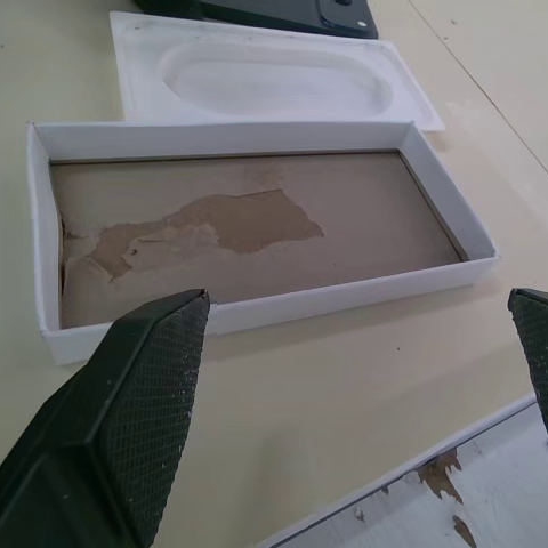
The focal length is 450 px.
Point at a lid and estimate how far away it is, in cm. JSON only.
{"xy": [185, 71], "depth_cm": 24.9}
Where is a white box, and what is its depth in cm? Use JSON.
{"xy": [106, 139], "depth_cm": 18.8}
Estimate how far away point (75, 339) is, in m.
0.137
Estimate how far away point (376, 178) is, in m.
0.241
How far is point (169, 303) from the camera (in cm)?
8.9
